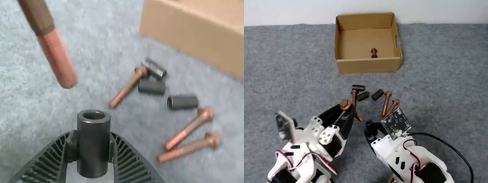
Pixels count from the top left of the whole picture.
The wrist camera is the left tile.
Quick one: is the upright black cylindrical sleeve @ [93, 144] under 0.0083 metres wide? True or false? false
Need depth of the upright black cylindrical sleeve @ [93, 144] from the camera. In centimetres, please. Looks like 11.8 centimetres.
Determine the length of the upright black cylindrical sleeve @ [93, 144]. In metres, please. Roughly 0.042 metres at its longest.
